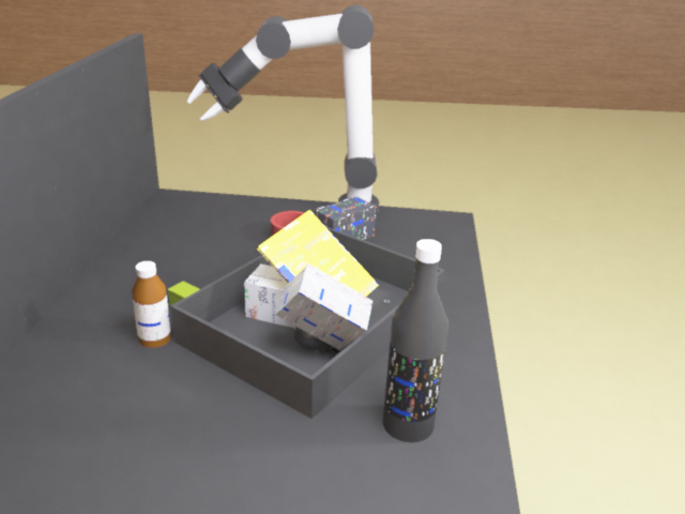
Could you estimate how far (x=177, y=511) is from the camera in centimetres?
81.7

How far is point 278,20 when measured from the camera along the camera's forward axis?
1406mm

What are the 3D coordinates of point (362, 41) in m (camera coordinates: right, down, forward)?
(0.041, -0.449, 1.359)

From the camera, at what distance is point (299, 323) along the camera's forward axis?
103.6 centimetres

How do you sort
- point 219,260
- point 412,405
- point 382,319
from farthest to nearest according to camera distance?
point 219,260
point 382,319
point 412,405

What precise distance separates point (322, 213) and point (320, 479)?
662 millimetres

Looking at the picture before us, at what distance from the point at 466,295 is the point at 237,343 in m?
0.496

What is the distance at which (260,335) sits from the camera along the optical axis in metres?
1.139

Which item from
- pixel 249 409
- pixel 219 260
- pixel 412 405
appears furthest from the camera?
pixel 219 260

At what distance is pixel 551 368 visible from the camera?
2052 millimetres

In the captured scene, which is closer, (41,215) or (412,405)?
(412,405)

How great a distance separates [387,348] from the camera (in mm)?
1118

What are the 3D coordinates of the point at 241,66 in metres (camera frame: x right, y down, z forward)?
(-0.220, -0.414, 1.417)

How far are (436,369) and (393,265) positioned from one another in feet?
1.386

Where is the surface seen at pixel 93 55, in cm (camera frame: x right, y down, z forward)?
(-49.9, -40.5, 130.2)

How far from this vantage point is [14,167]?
1.042 meters

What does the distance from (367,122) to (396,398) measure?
2.452ft

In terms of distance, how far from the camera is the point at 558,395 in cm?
194.3

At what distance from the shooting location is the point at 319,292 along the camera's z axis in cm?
100.1

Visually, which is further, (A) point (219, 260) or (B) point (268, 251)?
(A) point (219, 260)

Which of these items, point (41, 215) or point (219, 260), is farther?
point (219, 260)

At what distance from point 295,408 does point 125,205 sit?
74.7cm

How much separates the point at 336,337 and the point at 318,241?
0.190 m
